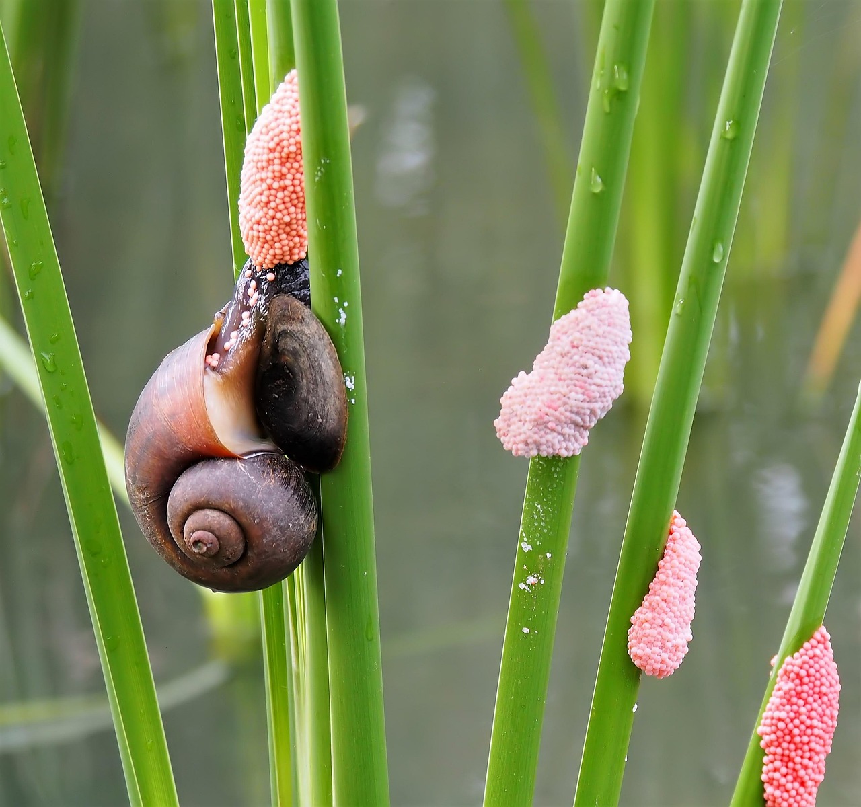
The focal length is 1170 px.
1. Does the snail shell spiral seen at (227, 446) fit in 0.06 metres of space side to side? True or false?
True
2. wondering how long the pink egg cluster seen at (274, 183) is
0.031 metres
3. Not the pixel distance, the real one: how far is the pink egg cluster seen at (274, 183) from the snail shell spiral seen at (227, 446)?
0.044 metres
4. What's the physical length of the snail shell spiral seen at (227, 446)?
0.050 metres
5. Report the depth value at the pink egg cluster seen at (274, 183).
0.187 metres
